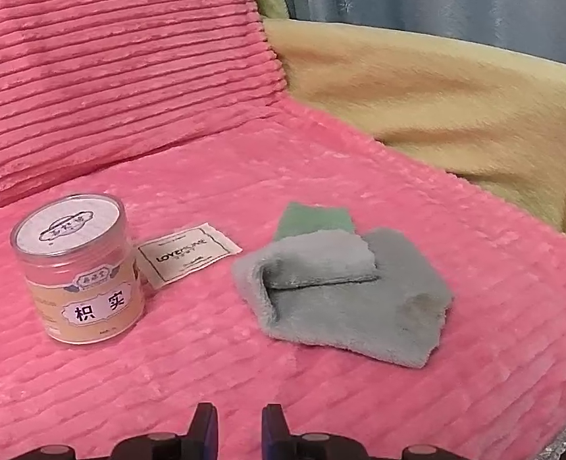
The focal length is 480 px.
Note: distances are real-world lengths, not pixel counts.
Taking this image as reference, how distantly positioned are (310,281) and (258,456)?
129 millimetres

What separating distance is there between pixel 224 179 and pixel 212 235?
4.96 inches

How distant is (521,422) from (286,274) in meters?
0.206

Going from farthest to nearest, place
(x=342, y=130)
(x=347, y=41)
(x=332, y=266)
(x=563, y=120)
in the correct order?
(x=342, y=130) > (x=347, y=41) > (x=563, y=120) > (x=332, y=266)

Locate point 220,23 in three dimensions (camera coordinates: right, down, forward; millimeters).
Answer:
(-91, -322, 711)

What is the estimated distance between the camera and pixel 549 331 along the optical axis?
0.350 m

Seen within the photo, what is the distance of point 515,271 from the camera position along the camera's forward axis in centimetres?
40.2

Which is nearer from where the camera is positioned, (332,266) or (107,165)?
(332,266)

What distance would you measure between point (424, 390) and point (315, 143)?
421mm

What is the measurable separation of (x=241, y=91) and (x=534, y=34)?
0.446 m

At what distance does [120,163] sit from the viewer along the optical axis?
2.081ft

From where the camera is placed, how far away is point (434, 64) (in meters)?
0.542

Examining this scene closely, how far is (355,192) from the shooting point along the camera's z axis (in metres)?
0.526

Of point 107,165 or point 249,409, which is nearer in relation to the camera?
point 249,409

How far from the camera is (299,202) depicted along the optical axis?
510 mm

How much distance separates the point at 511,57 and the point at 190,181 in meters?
0.387

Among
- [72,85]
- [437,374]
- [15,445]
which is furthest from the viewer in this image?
[72,85]

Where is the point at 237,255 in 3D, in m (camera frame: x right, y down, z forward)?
(-0.040, 0.022, 0.429)

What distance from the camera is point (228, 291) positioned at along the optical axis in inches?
15.23

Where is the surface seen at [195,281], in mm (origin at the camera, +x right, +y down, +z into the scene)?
(-72, 42, 401)

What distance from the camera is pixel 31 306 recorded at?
1.243 feet

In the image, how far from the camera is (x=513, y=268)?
404 mm
